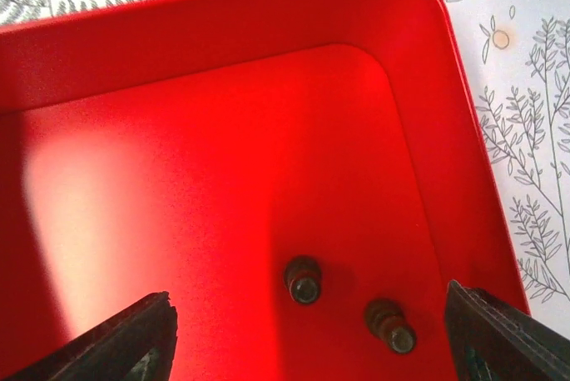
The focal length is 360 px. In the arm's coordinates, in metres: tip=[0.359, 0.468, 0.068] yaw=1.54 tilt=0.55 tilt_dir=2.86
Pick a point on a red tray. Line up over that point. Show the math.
Red tray: pixel (212, 131)
Spot straight below the gripper: (308, 292)
Gap right in the image ≈ -0.037 m
Gap up in the image ≈ 0.059 m
Image right, in the arm's axes = (cos(yaw), sin(yaw)) = (cos(1.54), sin(1.54)) = (0.031, 1.000)
Image up, in the arm's axes = (-sin(yaw), cos(yaw)) = (-1.000, 0.031)
Move = gap right * image right + gap up * image up = -0.037 * (0.031, 1.000) + 0.059 * (-1.000, 0.031) = (-0.060, -0.035) m
Goal = tip + move = (0.359, 0.468) + (-0.060, -0.035) = (0.299, 0.433) m
Distance to move = sqrt((-0.060)^2 + (-0.035)^2) = 0.069 m
Lined up before moving (within 0.02 m)? 0.069 >= 0.02, so no
